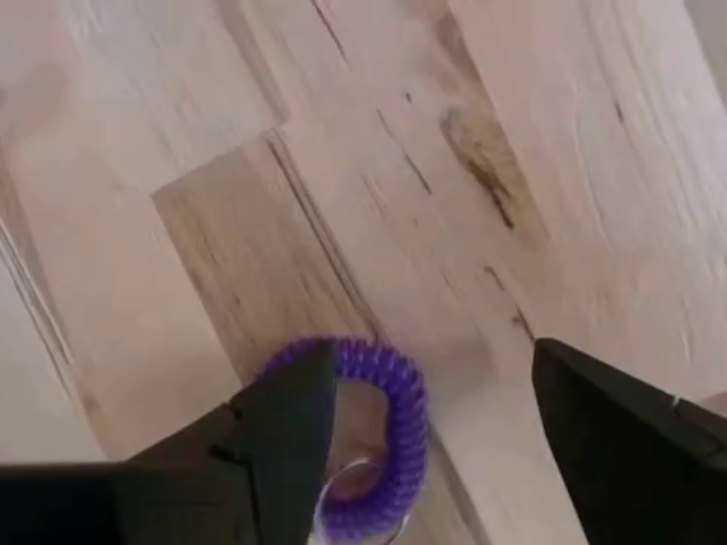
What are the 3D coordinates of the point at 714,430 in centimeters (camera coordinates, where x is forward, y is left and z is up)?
(6.4, -4.8, -2.2)

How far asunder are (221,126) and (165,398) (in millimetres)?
78

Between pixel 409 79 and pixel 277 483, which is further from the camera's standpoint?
pixel 409 79

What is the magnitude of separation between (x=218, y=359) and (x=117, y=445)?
0.147ft

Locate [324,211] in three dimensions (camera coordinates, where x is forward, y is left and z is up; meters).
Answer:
(0.127, 0.010, 0.016)

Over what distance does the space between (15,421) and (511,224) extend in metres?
0.160

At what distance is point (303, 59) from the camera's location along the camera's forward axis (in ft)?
0.401

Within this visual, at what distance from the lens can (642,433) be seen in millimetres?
66

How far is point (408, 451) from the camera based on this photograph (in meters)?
0.123

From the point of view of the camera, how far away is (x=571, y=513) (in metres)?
0.123

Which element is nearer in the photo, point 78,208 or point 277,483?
point 277,483

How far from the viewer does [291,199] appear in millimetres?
128

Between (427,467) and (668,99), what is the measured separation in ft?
0.352

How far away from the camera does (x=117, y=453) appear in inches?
5.94

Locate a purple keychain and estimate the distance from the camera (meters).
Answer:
(364, 432), 0.131 meters

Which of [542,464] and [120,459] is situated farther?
[120,459]

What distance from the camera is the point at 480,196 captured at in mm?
117

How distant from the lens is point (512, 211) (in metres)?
0.116
